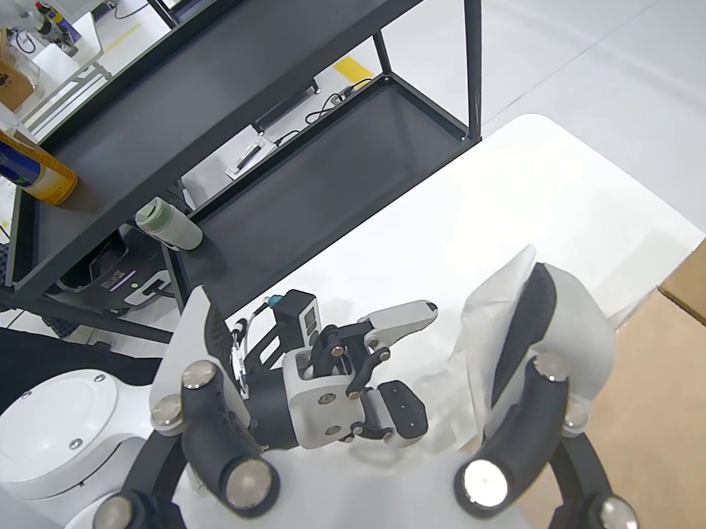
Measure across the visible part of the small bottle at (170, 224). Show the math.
Real span: about 8.1 cm
Edge pixels: (159, 241), (180, 210)
Apparent span = sqrt((180 - 159)^2 + (241 - 210)^2) = 37 px
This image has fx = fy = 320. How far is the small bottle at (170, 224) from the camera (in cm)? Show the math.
Depth = focal length * real span / apparent span = 320 * 8.1 / 37 = 70.1 cm
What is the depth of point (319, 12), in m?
0.455
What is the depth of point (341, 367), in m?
0.216
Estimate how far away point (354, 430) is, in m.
0.235
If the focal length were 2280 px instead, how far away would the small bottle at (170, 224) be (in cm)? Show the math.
Depth = focal length * real span / apparent span = 2280 * 8.1 / 37 = 499.1 cm
